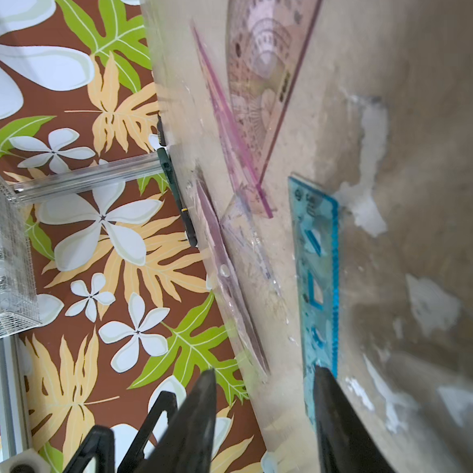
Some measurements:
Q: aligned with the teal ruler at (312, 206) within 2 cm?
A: No.
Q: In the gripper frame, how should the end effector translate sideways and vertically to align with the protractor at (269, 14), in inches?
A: The sideways and vertical offset from the gripper's axis to the protractor at (269, 14) is 0.1 in right and 4.2 in up.
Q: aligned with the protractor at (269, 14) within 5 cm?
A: No.
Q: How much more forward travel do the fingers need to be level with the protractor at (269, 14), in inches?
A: The forward distance from the fingertips along the gripper's axis to the protractor at (269, 14) is 1.9 in.
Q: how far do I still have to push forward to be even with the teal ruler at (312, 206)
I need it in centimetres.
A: Counting only the direction the gripper points, the teal ruler at (312, 206) is ahead of the jaw tips by 3.1 cm.
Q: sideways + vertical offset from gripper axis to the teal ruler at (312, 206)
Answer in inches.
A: The sideways and vertical offset from the gripper's axis to the teal ruler at (312, 206) is 0.7 in right and 2.0 in up.
